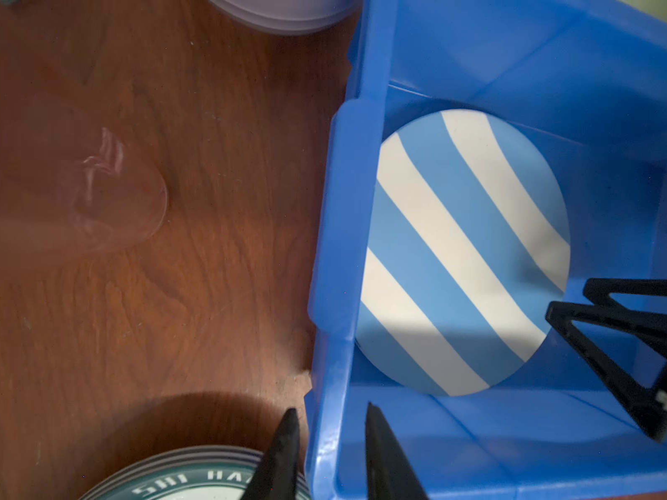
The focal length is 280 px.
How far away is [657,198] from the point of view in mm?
278

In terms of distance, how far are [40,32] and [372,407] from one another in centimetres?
26.4

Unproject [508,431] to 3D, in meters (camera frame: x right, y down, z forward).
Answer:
(0.114, 0.111, 0.178)

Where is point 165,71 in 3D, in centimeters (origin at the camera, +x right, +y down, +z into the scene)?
(-10.9, -10.8, 18.7)

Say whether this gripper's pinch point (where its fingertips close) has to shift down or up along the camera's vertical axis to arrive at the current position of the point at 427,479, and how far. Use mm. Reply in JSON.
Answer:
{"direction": "down", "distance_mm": 50}

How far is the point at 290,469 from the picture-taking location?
0.227ft

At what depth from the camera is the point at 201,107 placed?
19.2cm

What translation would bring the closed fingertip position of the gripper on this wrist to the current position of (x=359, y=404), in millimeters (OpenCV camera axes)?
(18, 41, 90)

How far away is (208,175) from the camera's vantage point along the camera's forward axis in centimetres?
19.4

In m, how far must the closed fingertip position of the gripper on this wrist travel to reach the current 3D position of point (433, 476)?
0.08

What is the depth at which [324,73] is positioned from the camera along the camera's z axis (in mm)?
210

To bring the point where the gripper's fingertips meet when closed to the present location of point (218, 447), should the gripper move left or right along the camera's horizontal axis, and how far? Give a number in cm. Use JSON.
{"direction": "left", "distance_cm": 7.4}

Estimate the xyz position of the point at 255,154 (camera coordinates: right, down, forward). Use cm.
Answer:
(-5.5, -6.2, 20.0)

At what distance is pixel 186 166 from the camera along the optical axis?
19.0 cm

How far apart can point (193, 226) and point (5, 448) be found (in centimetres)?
17.1

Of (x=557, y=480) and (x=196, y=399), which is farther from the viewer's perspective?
(x=196, y=399)

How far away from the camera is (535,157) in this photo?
22.1cm

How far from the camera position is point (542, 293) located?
228 mm

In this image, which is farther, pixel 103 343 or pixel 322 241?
pixel 103 343

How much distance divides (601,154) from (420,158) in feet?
0.65

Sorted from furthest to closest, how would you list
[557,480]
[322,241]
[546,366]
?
[546,366] → [557,480] → [322,241]

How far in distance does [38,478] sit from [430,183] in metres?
0.32

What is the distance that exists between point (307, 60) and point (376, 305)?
0.563ft

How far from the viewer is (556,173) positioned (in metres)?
0.25

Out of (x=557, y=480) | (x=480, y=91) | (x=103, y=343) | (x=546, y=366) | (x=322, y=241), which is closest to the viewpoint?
(x=322, y=241)

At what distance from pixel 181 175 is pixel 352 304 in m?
0.15

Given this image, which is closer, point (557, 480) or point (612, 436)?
point (557, 480)
